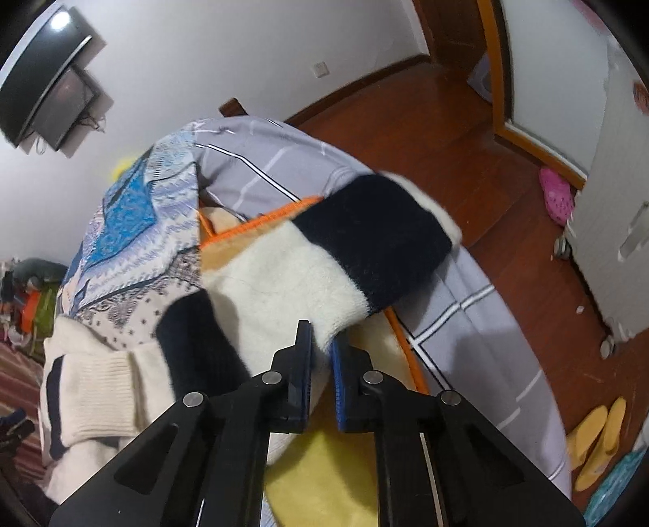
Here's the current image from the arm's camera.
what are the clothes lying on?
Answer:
They're piled on a bed with a grey striped sheet.
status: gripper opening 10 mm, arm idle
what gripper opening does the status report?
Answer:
The status reports a gripper opening of 10 mm.
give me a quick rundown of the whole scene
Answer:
The gripper's two black jaws are over a bed piled with clothes and fabric, including a white and black knit garment. The bed has a grey sheet with white stripes, and there is a reddish-brown floor to the right with yellow footwear and a pink shoe on it. A dark screen is mounted on the pale wall at the upper left.
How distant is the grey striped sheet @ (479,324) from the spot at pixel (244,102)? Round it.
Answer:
approximately 149 centimetres
